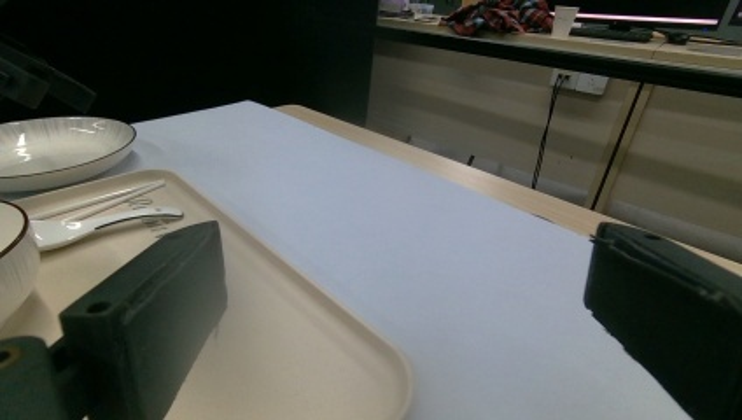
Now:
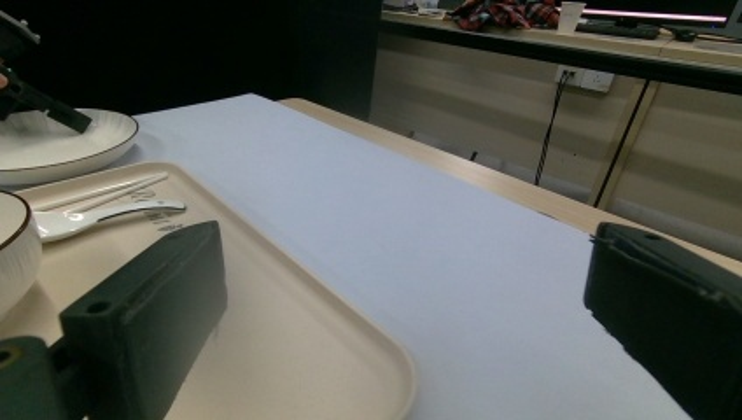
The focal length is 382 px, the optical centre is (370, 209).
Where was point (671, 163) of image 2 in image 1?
[666, 165]
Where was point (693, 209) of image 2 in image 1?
[690, 210]
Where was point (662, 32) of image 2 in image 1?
[655, 35]
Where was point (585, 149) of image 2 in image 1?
[581, 152]
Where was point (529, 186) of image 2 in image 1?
[526, 189]
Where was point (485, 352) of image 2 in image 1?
[482, 355]
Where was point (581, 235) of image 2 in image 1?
[578, 237]
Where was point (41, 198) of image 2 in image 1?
[38, 207]
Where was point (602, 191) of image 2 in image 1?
[599, 193]
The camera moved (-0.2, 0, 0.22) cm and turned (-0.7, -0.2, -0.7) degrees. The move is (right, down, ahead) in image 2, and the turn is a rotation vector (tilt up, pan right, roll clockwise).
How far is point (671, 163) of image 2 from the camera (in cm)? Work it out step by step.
In image 1: (666, 165)
Lens distortion: small
Corrected for the turn = (666, 165) rotated by (0.7, 0.2, 0.7) degrees = (669, 164)
Disparity in x = 669 - 671 = -2 px, too small to triangulate
Depth ≈ 124.2 cm
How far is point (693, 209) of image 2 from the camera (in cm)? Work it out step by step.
In image 1: (690, 210)
Lens distortion: small
Corrected for the turn = (690, 210) rotated by (0.7, 0.2, 0.7) degrees = (692, 209)
Disparity in x = 692 - 693 = -1 px, too small to triangulate
Depth ≈ 124.9 cm
